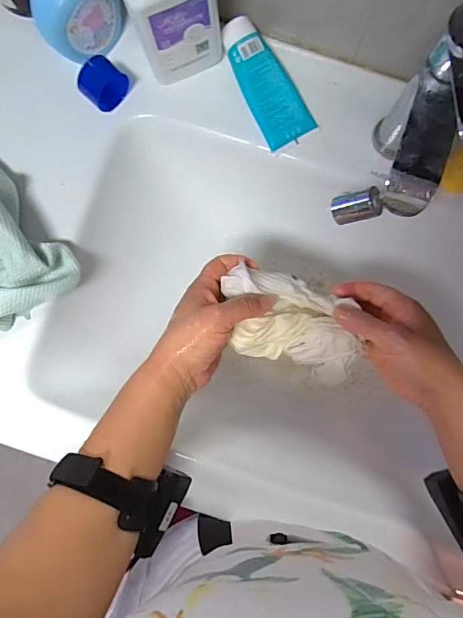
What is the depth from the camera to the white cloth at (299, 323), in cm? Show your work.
Edges: (221, 294), (361, 341)
Real size parallel to the image plane ~ 14.4 cm
Apparent size = sqrt((361 - 221)**2 + (341 - 294)**2) = 148 px
Focal length ~ 430 px
Depth = focal length * real size / apparent size = 430 * 14.4 / 148 = 41.8 cm
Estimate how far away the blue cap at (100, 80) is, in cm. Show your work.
Edges: (83, 64), (122, 101)
Real size parallel to the image plane ~ 5.9 cm
Apparent size = sqrt((122 - 83)**2 + (101 - 64)**2) = 54 px
Depth = focal length * real size / apparent size = 430 * 5.9 / 54 = 47.0 cm
